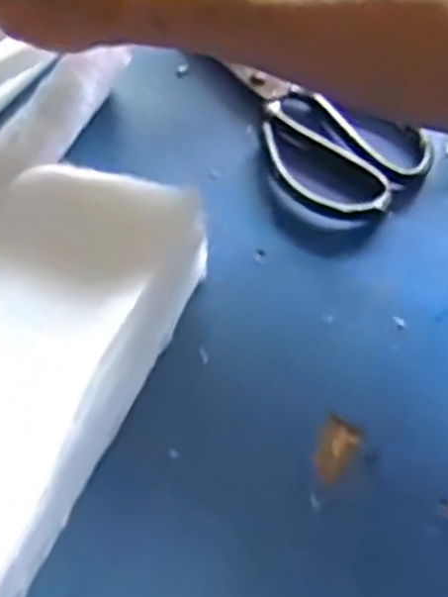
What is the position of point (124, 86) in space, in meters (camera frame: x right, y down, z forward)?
(-0.062, -0.131, 0.478)

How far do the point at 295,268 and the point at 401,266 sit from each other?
0.057 m

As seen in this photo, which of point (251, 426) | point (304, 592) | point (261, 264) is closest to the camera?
point (304, 592)

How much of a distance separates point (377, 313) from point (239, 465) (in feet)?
0.351

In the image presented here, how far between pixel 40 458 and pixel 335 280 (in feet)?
0.581

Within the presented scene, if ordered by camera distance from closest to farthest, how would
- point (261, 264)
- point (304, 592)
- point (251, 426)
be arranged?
1. point (304, 592)
2. point (251, 426)
3. point (261, 264)

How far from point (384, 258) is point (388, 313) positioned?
0.111ft

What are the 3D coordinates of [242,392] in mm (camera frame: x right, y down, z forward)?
(9, 45, 378)

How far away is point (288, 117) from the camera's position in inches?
18.13

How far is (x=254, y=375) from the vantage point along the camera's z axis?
0.383 m

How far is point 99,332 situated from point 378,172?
0.193 meters

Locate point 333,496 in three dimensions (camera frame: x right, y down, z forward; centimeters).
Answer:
(4.9, 8.8, 35.4)

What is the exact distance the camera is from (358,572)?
0.339 metres

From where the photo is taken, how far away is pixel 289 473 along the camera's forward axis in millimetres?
358

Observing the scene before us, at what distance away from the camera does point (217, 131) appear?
0.461 metres

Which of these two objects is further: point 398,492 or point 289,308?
point 289,308

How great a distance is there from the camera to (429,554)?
34.2 centimetres

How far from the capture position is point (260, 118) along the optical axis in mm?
461

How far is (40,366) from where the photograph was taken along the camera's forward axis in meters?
0.336

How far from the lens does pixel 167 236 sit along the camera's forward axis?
0.371 metres

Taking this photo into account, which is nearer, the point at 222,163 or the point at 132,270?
the point at 132,270

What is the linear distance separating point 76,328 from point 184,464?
3.10 inches

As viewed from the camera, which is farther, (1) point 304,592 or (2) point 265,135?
(2) point 265,135
